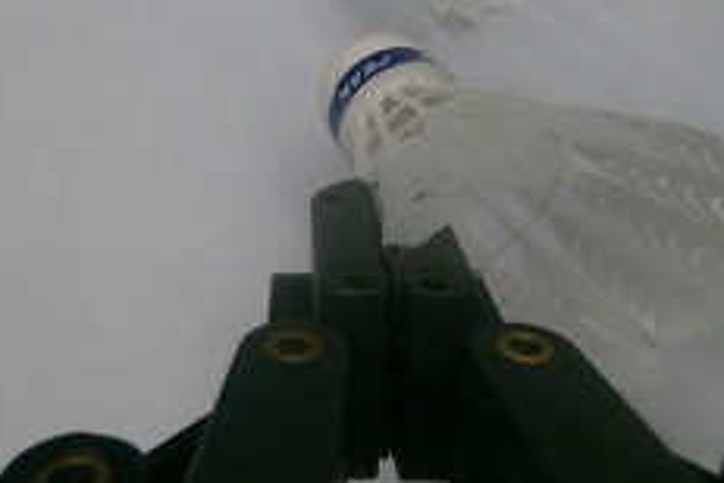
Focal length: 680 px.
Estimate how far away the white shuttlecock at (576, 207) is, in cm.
12.5
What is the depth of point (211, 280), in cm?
16.0
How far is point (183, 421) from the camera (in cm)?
14.9
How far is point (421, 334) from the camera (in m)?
0.08
